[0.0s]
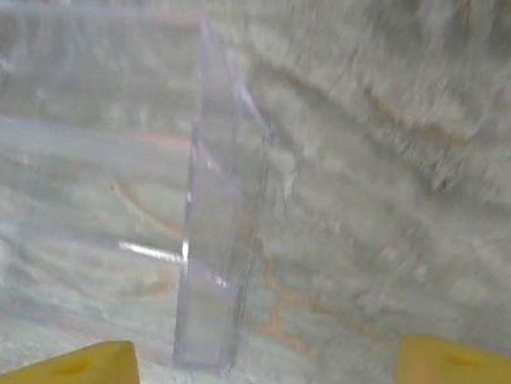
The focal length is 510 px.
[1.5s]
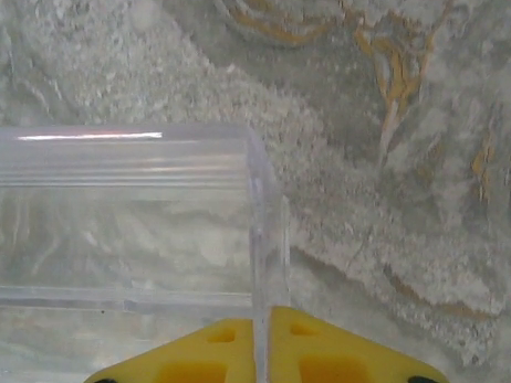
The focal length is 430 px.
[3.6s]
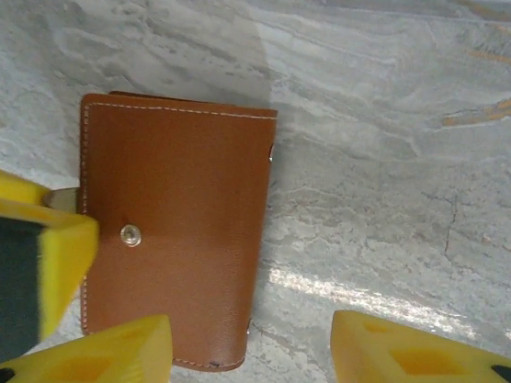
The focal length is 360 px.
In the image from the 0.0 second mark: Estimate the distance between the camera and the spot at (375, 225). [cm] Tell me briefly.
Roughly 17.9 centimeters from the viewpoint.
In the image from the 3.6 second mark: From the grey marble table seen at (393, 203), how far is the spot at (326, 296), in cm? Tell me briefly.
They're about 4.6 centimeters apart.
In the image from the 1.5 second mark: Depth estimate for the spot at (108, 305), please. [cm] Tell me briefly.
I'd estimate 16.9 centimeters.
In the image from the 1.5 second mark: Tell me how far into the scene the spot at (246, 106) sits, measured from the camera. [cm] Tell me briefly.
15.4 centimeters from the camera.
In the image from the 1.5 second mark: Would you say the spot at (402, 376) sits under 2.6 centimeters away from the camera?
no
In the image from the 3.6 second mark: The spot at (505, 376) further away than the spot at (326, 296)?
no
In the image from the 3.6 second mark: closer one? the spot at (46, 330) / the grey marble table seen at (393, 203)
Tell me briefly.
The spot at (46, 330) is closer to the camera.
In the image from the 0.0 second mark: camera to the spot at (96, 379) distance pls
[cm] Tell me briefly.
Approximately 7.7 centimeters.
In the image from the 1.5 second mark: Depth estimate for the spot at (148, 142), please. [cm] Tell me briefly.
The spot at (148, 142) sits about 16.1 centimeters away.
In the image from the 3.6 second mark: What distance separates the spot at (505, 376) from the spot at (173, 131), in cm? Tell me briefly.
I get 11.3 centimeters.
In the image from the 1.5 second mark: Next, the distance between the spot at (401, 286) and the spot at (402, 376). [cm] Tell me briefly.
Best guess: 8.9 centimeters.
